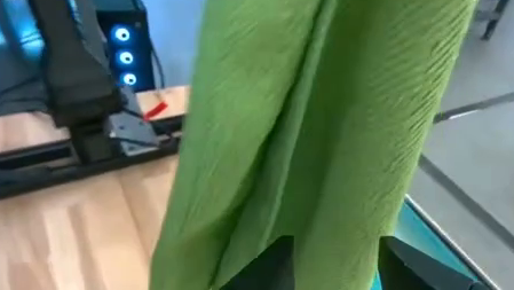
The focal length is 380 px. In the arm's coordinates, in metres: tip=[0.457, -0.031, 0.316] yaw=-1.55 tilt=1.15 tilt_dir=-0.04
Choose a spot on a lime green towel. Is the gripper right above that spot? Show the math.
Lime green towel: at (347, 115)
Going straight down, the gripper lands at: (336, 289)
Offset right in the picture ≈ -0.004 m
Offset up in the picture ≈ 0.026 m
Picture right, in the arm's axes = (cos(yaw), sin(yaw)) = (cos(-1.55), sin(-1.55)) = (0.021, -1.000)
Picture up, in the arm's axes = (-sin(yaw), cos(yaw)) = (1.000, 0.021)
Move = offset right × picture right + offset up × picture up = -0.004 × (0.021, -1.000) + 0.026 × (1.000, 0.021) = (0.026, 0.005) m
Target = tip + move = (0.457, -0.031) + (0.026, 0.005) = (0.483, -0.026) m
Distance to move = √(0.026² + 0.005²) = 0.026 m
Lined up (within 0.02 m)? 0.026 ≥ 0.02, so no
